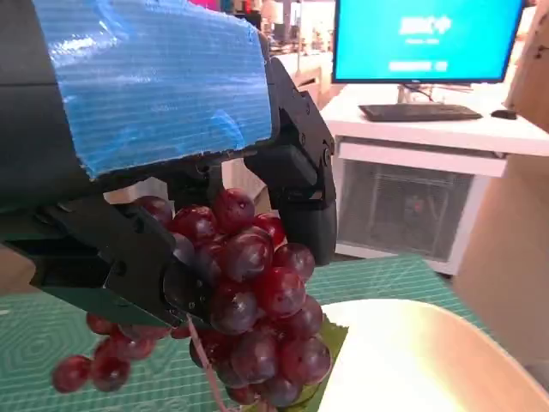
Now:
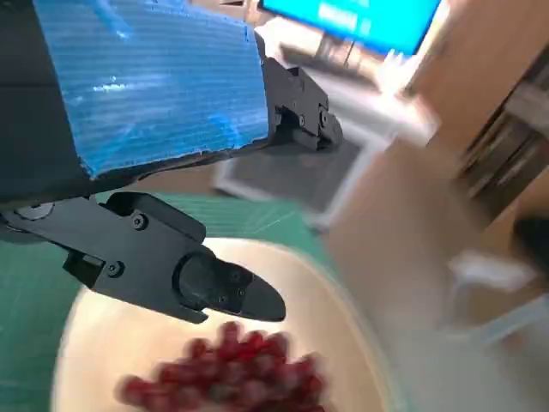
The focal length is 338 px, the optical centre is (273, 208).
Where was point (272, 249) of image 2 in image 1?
[405, 303]
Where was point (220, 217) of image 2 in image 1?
[344, 281]
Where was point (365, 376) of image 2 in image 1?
out of view
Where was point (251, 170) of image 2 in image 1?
[359, 229]
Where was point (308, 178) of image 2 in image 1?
[421, 225]
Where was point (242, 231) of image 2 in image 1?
[368, 291]
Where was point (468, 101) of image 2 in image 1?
out of view
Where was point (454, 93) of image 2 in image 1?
out of view
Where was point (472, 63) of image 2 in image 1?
out of view
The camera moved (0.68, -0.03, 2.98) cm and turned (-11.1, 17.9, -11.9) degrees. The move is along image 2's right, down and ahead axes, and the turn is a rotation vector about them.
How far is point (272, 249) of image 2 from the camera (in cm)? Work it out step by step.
Same point in image 1: (405, 303)
Lens distortion: small
With the camera's turn undone = (405, 303) rotated by (11.1, -17.9, 11.9) degrees = (278, 244)
Shift in x = 278 - 272 = 6 px, too small to triangulate
Depth by eye: about 34.9 cm
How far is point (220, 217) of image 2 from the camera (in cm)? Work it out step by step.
Same point in image 1: (344, 281)
Lens distortion: small
With the camera's turn undone = (344, 281) rotated by (11.1, -17.9, 11.9) degrees = (228, 216)
Shift in x = 228 - 220 = 8 px, too small to triangulate
Depth by eye: about 45.0 cm
